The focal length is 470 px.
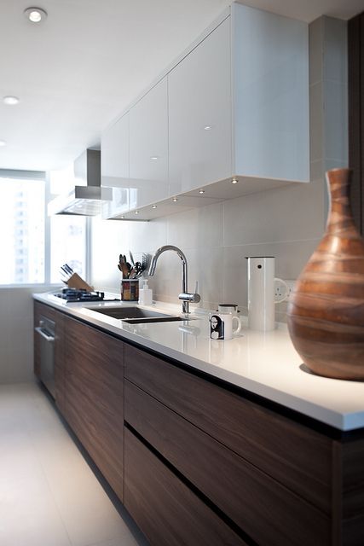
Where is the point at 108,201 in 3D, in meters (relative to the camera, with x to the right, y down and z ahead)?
(-0.53, -0.51, 3.37)

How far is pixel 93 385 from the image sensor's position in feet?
8.03

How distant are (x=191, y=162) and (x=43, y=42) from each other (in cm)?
92

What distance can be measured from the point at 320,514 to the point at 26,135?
3.56 metres

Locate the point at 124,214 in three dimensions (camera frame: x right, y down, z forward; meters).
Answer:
(-0.40, -0.40, 3.21)

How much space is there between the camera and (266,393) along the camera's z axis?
40.8 inches

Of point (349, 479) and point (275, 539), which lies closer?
point (349, 479)

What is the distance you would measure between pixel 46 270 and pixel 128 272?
1.76 m

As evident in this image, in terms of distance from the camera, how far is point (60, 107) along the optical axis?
122 inches

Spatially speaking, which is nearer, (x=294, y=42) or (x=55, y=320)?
(x=294, y=42)

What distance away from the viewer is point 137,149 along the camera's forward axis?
9.22 feet

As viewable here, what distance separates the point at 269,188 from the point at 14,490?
1.96m

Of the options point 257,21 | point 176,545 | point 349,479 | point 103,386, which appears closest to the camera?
point 349,479

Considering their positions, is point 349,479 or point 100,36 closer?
point 349,479

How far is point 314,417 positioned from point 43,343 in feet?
11.1

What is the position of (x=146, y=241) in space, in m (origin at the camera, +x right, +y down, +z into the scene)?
(-0.28, -0.24, 3.66)

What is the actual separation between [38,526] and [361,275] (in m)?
1.81

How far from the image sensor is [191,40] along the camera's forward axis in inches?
88.7

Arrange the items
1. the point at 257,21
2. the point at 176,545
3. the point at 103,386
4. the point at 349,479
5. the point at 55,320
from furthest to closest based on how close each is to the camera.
the point at 55,320
the point at 103,386
the point at 257,21
the point at 176,545
the point at 349,479

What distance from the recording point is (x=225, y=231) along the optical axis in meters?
2.55

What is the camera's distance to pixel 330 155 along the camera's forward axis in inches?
75.4

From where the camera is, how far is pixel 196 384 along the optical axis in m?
1.35

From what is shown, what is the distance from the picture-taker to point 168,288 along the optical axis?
3273 millimetres
